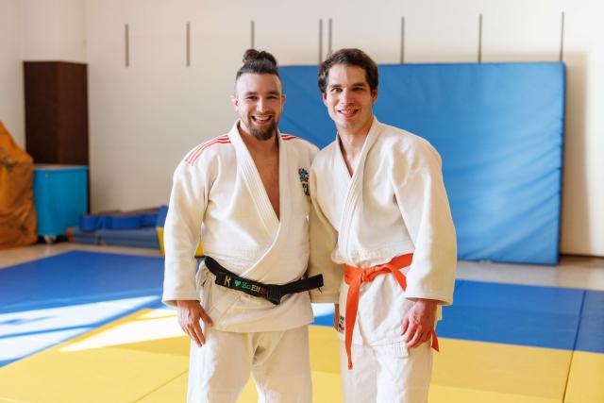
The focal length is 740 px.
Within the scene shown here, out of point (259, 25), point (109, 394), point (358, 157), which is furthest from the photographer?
point (259, 25)

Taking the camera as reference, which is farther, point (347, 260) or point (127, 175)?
point (127, 175)

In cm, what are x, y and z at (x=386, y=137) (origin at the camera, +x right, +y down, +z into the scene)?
(28, -21, 245)

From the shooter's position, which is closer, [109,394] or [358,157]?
[358,157]

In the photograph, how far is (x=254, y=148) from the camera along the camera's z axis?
2652 millimetres

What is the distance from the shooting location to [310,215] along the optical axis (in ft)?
8.69

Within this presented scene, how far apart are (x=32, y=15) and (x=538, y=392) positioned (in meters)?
7.72

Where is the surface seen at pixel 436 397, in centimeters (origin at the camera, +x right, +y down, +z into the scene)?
(65, 96, 362)

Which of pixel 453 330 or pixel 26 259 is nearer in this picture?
pixel 453 330

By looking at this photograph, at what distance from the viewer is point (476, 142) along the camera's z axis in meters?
7.47

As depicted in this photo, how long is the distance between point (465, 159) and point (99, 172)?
477 cm

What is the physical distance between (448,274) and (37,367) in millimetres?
2646

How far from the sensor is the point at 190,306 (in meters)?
2.52

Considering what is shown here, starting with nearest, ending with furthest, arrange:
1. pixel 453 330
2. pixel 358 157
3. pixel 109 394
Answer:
pixel 358 157 → pixel 109 394 → pixel 453 330

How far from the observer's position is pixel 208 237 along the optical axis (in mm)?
2627

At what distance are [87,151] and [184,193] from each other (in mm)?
7485

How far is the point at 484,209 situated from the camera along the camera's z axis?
7465 mm

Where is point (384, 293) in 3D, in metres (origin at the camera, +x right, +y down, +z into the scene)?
(0.27, 0.30, 2.43)

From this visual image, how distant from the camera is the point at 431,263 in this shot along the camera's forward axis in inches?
90.7

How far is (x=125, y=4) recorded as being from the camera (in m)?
9.26

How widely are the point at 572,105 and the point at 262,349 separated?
586 cm

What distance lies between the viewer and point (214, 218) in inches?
102

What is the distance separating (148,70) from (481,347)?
6.13 metres
